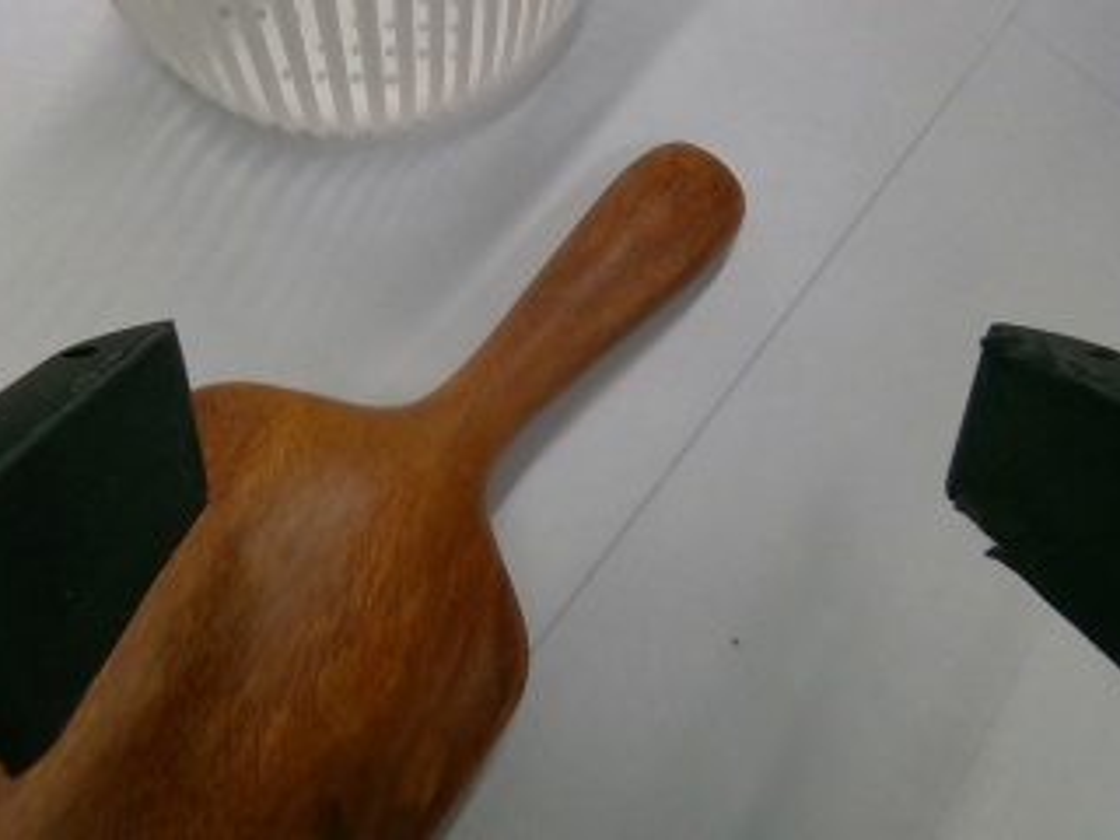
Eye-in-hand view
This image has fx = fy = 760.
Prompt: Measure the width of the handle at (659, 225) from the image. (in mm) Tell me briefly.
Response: The real width of the handle at (659, 225) is roughly 22 millimeters.

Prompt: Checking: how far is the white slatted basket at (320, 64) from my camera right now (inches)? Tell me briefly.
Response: The white slatted basket at (320, 64) lies at roughly 6.2 inches from the camera.

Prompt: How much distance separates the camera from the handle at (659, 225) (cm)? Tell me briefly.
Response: The camera is separated from the handle at (659, 225) by 16.8 centimeters.

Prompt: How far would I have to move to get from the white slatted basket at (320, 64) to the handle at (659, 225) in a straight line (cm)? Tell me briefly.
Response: Straight-line distance, the white slatted basket at (320, 64) to the handle at (659, 225): 8.0 centimeters.

